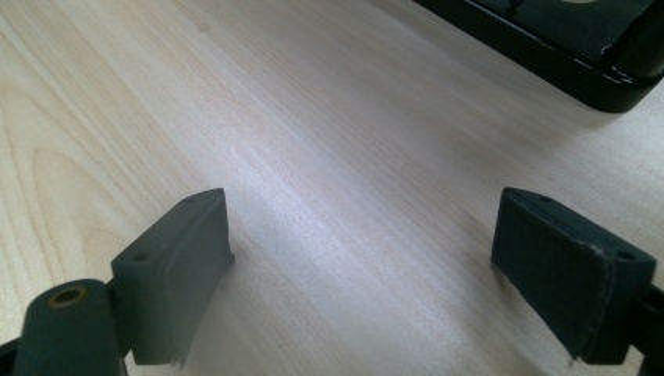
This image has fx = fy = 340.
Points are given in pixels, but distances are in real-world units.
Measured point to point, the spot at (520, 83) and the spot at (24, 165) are 188 millimetres apart.
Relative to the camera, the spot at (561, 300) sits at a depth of 68 millimetres.
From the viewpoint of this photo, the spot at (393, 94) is 133 millimetres away.
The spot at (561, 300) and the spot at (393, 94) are 90 millimetres apart.
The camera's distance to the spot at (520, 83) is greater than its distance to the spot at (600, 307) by 75 millimetres.
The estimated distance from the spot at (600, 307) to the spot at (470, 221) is 48 millimetres.
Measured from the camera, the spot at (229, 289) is 98 millimetres away.
